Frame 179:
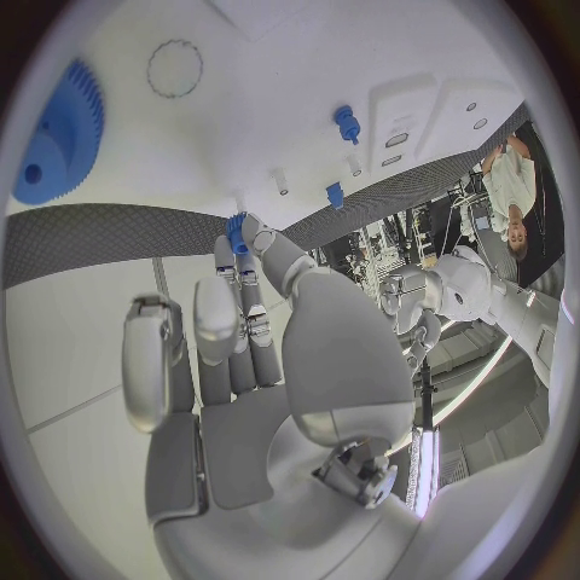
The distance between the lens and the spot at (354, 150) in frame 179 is 12.8 cm.
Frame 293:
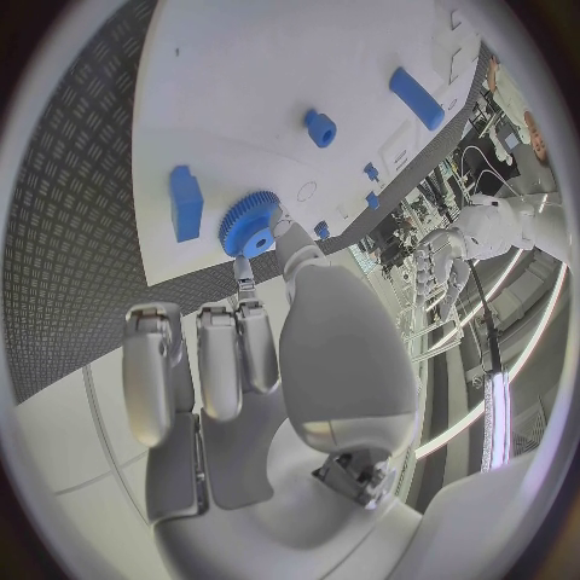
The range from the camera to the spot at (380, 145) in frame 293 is 14.5 cm.
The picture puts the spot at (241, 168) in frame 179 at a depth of 11.2 cm.
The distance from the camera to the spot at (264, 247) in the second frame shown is 14.8 cm.
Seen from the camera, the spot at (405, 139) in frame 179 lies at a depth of 10.6 cm.
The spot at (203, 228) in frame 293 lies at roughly 11.1 cm from the camera.
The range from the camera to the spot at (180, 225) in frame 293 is 6.4 cm.
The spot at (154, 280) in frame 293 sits 11.6 cm from the camera.
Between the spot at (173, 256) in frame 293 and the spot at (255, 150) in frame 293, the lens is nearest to the spot at (255, 150) in frame 293.
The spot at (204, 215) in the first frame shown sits 15.9 cm from the camera.
